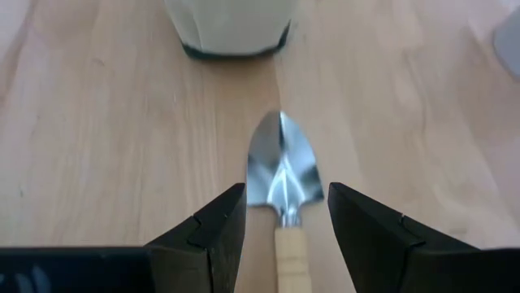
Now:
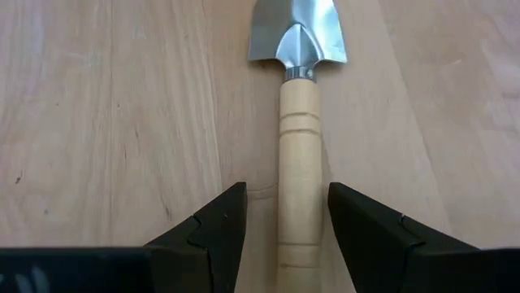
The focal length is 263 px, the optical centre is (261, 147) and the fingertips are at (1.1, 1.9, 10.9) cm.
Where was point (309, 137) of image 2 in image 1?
[302, 280]
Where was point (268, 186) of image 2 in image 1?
out of view
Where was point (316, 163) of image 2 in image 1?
out of view
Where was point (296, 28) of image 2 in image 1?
[282, 172]
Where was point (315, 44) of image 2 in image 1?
[298, 186]
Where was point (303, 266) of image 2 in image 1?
out of view
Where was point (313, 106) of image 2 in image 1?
[302, 249]
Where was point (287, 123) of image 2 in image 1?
[283, 266]
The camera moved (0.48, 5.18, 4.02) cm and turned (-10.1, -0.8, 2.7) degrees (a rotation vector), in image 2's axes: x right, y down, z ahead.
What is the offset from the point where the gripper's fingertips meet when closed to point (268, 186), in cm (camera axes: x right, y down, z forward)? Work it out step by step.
Same point in image 1: out of view, so can't triangulate
Depth ≈ 11.2 cm
Right of the camera = (x − centre x) × depth / focal length = (268 − 261) × 11.2 / 263 = 0.3 cm
Down from the camera = (y − centre y) × depth / focal length = (186 − 147) × 11.2 / 263 = 1.7 cm
From the fingertips = (right, down, depth) − fingertips = (0.3, 1.7, 11.2) − (1.1, 1.9, 10.9) = (-0.8, -0.2, 0.3) cm
Would closing now pinch that exact spot? yes
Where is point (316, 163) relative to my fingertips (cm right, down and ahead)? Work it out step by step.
Same point in image 1: out of view, so can't triangulate
Depth ≈ 10.7 cm
Right of the camera = (x − centre x) × depth / focal length = (316 − 261) × 10.7 / 263 = 2.2 cm
Down from the camera = (y − centre y) × depth / focal length = (163 − 147) × 10.7 / 263 = 0.7 cm
From the fingertips = (right, down, depth) − fingertips = (2.2, 0.7, 10.7) − (1.1, 1.9, 10.9) = (1.1, -1.2, -0.2) cm
Would closing now pinch that exact spot? maybe
